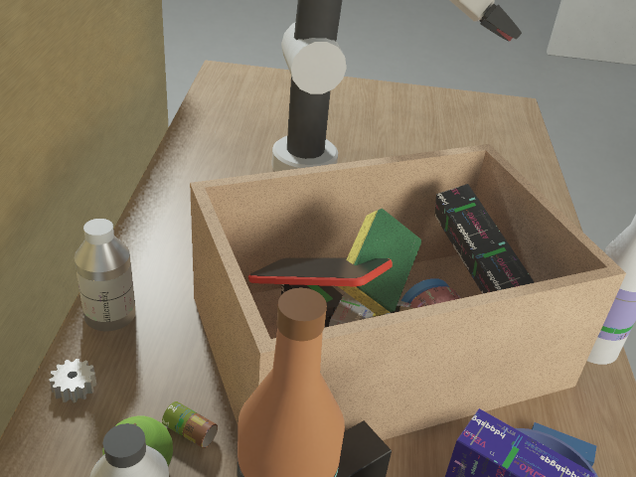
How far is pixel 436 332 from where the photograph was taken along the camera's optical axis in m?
0.65

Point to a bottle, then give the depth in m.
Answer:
[104, 277], 0.765 m

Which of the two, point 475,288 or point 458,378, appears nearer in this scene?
point 458,378

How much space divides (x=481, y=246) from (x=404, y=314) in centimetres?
19.3

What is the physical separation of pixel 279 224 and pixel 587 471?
444mm

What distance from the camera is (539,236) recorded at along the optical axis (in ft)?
2.63

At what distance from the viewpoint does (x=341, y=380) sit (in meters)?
0.64

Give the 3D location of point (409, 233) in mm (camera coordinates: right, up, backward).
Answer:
(100, 6, -763)

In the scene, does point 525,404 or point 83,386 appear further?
point 525,404

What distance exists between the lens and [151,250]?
0.93 metres

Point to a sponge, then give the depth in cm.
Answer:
(383, 244), 73.8 cm

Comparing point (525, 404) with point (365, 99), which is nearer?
point (525, 404)

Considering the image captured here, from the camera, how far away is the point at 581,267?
741 millimetres

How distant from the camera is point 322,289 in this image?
82.9cm

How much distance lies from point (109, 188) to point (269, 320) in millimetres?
490

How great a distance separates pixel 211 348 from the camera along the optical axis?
80.4cm

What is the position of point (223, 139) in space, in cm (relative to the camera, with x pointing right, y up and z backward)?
(-15.8, 16.5, -117.7)

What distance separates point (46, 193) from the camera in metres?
0.94

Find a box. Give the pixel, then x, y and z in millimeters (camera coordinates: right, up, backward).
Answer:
(479, 240), at (180, -3, -784)

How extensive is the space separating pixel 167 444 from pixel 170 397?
0.10 meters
